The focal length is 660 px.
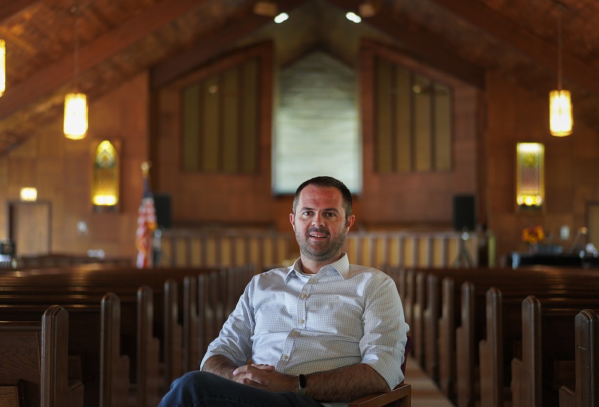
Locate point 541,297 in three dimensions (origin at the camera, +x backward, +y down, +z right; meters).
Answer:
(-3.66, 0.52, 1.35)

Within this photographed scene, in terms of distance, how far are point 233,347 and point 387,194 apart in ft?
36.9

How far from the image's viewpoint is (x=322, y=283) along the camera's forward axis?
240cm

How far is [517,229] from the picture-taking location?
11929 millimetres

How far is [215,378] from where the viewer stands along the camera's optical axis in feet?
6.32

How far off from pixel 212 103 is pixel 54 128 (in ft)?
10.3

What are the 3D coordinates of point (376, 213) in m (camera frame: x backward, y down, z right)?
(-13.54, 0.20, 1.58)

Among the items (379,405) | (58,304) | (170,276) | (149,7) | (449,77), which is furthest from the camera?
(449,77)

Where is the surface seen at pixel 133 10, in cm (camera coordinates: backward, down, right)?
(-1020, -300, -258)

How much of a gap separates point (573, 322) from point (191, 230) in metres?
8.79

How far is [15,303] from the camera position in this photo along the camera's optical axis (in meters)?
3.32

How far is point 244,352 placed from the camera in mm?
2494

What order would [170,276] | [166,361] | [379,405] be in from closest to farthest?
[379,405]
[166,361]
[170,276]

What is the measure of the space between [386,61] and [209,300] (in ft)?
29.9

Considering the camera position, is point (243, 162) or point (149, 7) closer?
point (149, 7)

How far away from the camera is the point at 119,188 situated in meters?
12.2

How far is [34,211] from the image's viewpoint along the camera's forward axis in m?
12.2

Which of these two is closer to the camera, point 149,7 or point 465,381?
point 465,381

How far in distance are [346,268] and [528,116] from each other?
423 inches

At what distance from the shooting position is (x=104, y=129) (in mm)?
12326

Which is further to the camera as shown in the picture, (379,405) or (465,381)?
(465,381)

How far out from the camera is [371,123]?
44.9 ft

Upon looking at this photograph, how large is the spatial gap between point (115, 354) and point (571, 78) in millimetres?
8841
